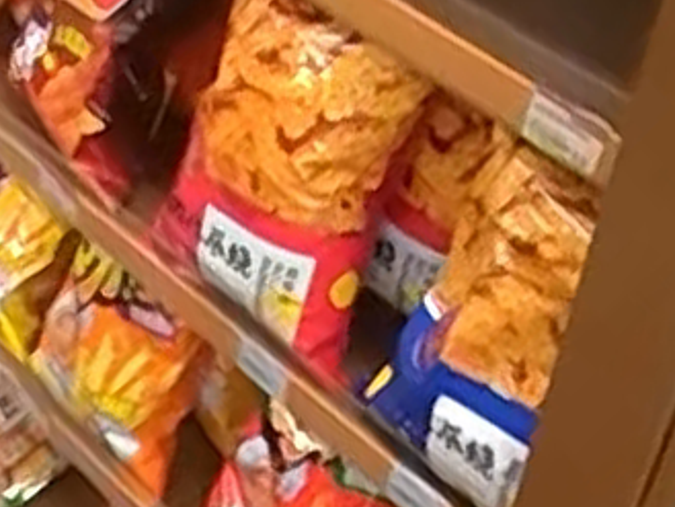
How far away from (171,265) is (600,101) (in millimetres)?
333

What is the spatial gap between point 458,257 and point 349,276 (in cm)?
8.4

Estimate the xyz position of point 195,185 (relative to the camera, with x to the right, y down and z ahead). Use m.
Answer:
(-0.081, -0.039, 0.787)

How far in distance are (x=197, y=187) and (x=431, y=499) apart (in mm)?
220

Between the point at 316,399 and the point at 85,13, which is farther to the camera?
the point at 85,13

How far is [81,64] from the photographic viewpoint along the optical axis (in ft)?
2.930

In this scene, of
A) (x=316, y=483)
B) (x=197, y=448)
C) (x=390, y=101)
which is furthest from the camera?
(x=197, y=448)

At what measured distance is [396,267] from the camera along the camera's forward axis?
2.703 feet

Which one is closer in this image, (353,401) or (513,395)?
(513,395)

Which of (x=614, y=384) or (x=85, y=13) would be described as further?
(x=85, y=13)

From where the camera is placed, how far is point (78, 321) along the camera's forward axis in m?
0.999

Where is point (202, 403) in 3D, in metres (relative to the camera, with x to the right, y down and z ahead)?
(-0.105, 0.116, 1.060)

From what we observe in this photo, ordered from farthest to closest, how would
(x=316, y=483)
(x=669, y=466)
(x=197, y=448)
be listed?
(x=197, y=448)
(x=316, y=483)
(x=669, y=466)

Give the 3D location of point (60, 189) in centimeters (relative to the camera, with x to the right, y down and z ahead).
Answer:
(-18.5, -4.3, 90.9)

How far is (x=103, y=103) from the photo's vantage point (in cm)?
87.8

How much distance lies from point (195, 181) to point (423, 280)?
0.145 meters

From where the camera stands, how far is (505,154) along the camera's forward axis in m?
0.677

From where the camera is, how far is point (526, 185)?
0.663 m

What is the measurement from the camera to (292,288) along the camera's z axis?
767 millimetres

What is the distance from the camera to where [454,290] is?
2.363 ft

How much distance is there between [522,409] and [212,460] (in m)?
0.456

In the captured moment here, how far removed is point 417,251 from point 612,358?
295mm

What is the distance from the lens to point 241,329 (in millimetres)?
816
